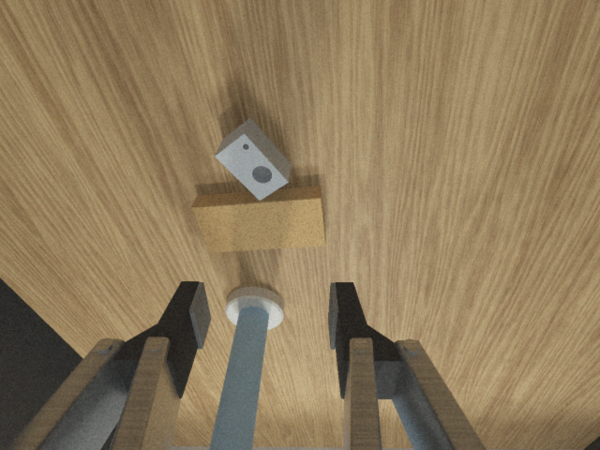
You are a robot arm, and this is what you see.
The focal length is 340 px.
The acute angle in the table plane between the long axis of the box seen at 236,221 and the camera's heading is 80 degrees.
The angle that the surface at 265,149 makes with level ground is 89 degrees.
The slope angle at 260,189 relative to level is 0 degrees.
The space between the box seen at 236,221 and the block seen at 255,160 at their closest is 10mm.
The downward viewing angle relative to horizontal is 50 degrees.
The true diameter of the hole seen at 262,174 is 20mm.
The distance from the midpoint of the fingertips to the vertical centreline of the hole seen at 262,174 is 77mm.
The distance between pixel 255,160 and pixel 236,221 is 94mm.
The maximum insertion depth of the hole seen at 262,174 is 12mm.
